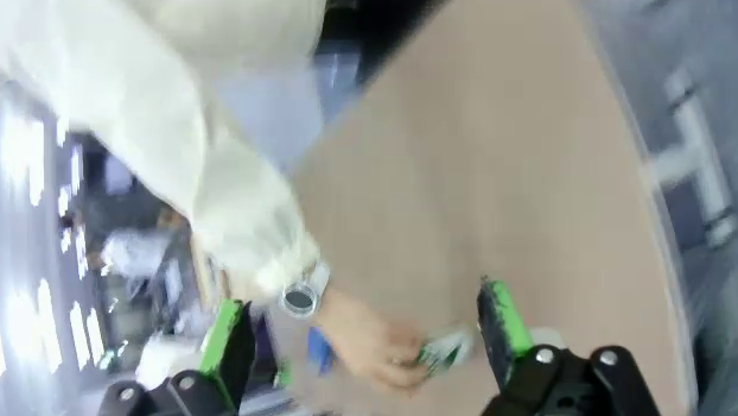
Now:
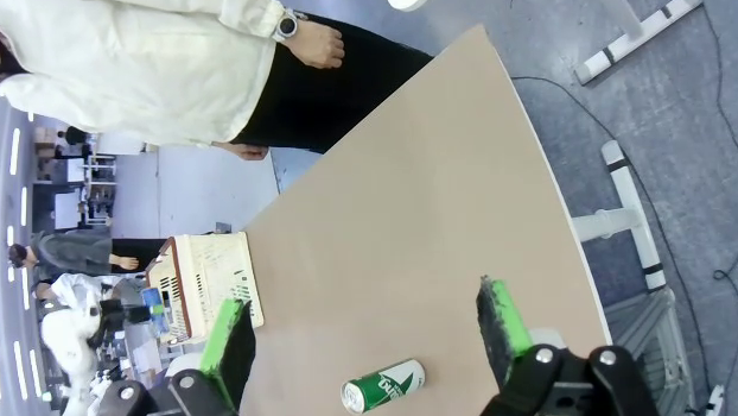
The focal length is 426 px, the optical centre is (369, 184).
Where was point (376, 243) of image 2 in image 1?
[419, 195]
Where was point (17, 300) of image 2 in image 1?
[72, 268]
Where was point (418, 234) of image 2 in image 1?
[464, 186]
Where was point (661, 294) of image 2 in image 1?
[726, 253]
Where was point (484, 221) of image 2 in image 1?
[539, 171]
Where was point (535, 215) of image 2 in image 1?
[598, 165]
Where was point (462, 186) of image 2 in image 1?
[512, 130]
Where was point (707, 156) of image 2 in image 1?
out of view
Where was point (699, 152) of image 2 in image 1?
out of view
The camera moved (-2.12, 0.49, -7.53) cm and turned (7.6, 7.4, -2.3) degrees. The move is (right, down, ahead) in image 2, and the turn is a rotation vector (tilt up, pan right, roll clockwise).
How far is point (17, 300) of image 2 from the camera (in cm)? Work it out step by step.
In image 1: (72, 268)
Lens distortion: too large to triangulate
Estimated depth: about 513.2 cm
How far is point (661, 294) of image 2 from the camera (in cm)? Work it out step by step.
In image 1: (726, 253)
Lens distortion: too large to triangulate
Estimated depth: about 93.9 cm
